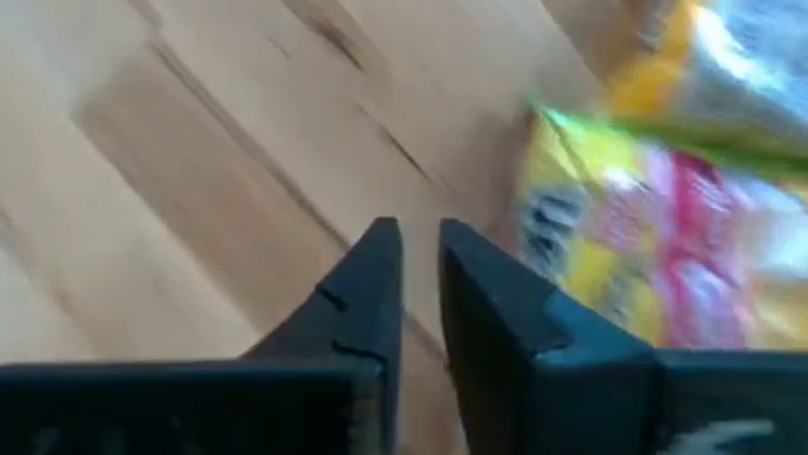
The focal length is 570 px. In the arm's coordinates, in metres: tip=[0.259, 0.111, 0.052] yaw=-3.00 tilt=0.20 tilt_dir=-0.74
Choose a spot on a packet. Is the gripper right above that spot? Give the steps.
Packet: at (727, 257)
Spot straight below the gripper: (434, 165)
Offset right in the image ≈ 0.072 m
Offset up in the image ≈ -0.014 m
Image right, in the arm's axes = (cos(yaw), sin(yaw)) = (cos(-3.00), sin(-3.00)) = (-0.990, -0.141)
Image up, in the arm's axes = (-sin(yaw), cos(yaw)) = (0.141, -0.990)
Move = offset right × image right + offset up × image up = 0.072 × (-0.990, -0.141) + (-0.014) × (0.141, -0.990) = (-0.073, 0.004) m
Goal = tip + move = (0.259, 0.111) + (-0.073, 0.004) = (0.186, 0.115) m
Distance to move = √((-0.073)² + 0.004²) = 0.073 m
Lined up (within 0.02 m)? 0.073 ≥ 0.02, so no
